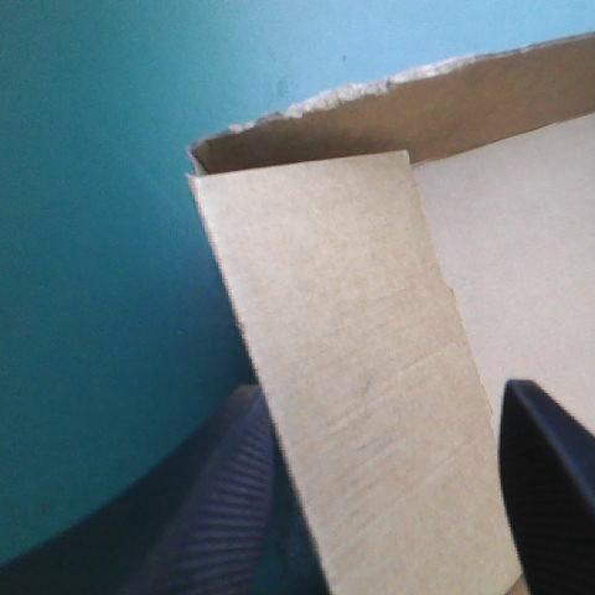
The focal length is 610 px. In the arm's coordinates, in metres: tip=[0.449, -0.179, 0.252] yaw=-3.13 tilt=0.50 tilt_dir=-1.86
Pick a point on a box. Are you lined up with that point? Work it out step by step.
Box: at (451, 216)
Where the gripper would land: (328, 373)
Gap right in the picture: about 0.063 m
Gap up in the picture: about 0.076 m
Picture right, in the arm's axes = (cos(yaw), sin(yaw)) = (cos(-3.13), sin(-3.13)) = (-1.000, -0.012)
Picture up, in the arm's axes = (-sin(yaw), cos(yaw)) = (0.012, -1.000)
Move = gap right * picture right + gap up * picture up = 0.063 * (-1.000, -0.012) + 0.076 * (0.012, -1.000) = (-0.062, -0.077) m
Target = tip + move = (0.449, -0.179) + (-0.062, -0.077) = (0.387, -0.256) m
Distance to move = sqrt((-0.062)^2 + (-0.077)^2) = 0.099 m
Lined up (within 0.02 m)? 0.099 >= 0.02, so no
